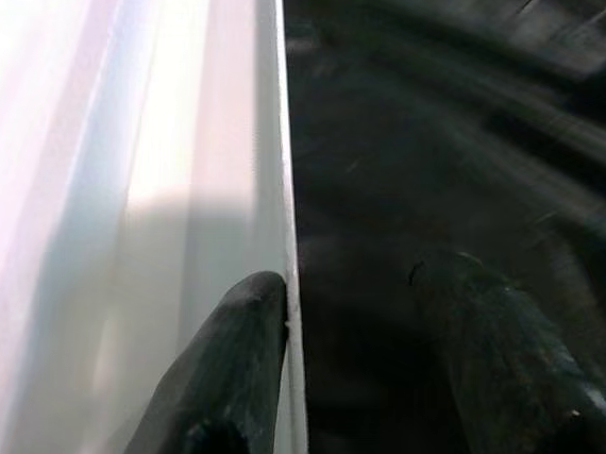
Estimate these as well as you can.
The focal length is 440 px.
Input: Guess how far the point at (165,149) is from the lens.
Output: It's roughly 0.161 metres from the lens.
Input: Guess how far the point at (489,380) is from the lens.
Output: It's roughly 0.066 metres from the lens.
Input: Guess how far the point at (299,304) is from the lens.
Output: It's roughly 0.112 metres from the lens.
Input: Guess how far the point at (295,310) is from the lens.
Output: It's roughly 0.105 metres from the lens.
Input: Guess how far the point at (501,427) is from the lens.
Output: It's roughly 0.062 metres from the lens.
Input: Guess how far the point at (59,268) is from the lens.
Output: It's roughly 0.128 metres from the lens.
